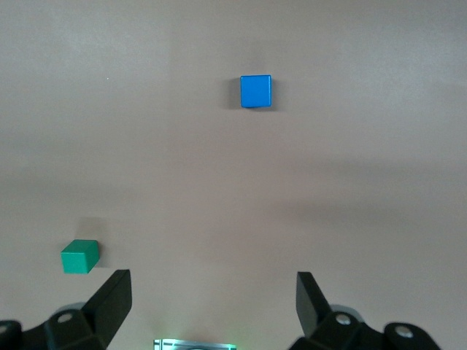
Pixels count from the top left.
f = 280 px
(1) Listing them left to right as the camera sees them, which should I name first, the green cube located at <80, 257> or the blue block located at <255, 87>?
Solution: the green cube
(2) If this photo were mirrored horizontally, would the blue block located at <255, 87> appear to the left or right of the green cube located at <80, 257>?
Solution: left
